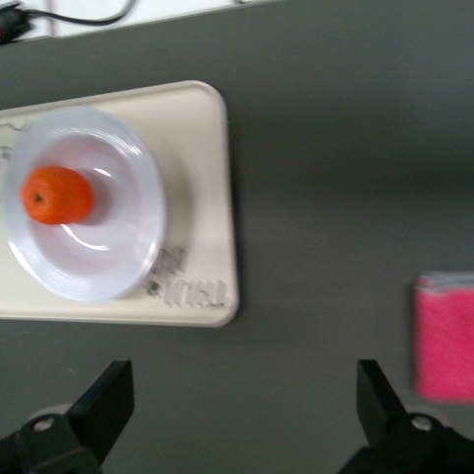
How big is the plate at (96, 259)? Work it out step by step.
Physical size ≈ 23.6 cm
Edge pixels: (79, 107), (90, 301)
Size in pixels = √((90 − 79)² + (301 − 107)²) = 194 px
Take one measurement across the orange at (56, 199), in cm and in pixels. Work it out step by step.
Physical size ≈ 6.4 cm
Edge pixels: (56, 166), (56, 223)
Size in pixels = 223 − 166 = 57 px
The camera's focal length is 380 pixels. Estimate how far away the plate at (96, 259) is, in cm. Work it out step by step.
Depth = focal length × physical size / size in pixels = 380 × 23.6 / 194 = 46.2 cm
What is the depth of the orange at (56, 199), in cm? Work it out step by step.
Depth = focal length × physical size / size in pixels = 380 × 6.4 / 57 = 42.7 cm
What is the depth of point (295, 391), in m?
0.43
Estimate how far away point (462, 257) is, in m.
0.37
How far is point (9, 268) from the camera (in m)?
0.51
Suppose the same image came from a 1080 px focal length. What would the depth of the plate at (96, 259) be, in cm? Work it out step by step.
Depth = focal length × physical size / size in pixels = 1080 × 23.6 / 194 = 131.4 cm
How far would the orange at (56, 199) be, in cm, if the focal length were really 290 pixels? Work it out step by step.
Depth = focal length × physical size / size in pixels = 290 × 6.4 / 57 = 32.6 cm
